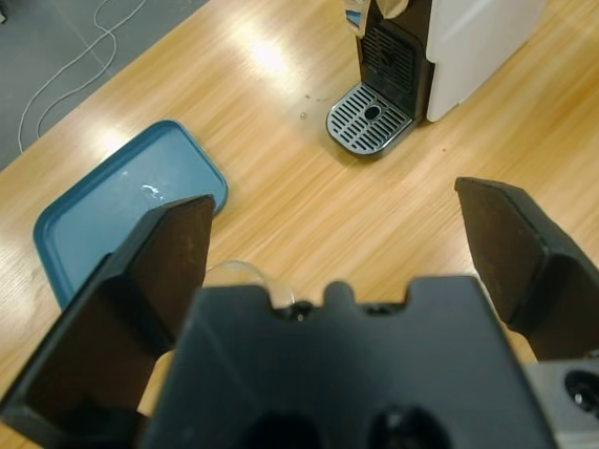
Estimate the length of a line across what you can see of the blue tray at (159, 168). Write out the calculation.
Physical size ~ 24.3 cm
Edge pixels: (41, 257), (205, 155)
Size in the image = sqrt((205 - 41)**2 + (257 - 155)**2) = 193 px
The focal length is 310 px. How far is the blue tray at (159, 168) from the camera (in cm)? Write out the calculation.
Depth = focal length * physical size / size in the image = 310 * 24.3 / 193 = 39.0 cm
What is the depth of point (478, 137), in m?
0.352
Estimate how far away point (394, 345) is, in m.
0.049
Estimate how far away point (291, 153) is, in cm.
38.6
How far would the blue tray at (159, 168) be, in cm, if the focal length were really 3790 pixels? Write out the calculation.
Depth = focal length * physical size / size in the image = 3790 * 24.3 / 193 = 477.2 cm
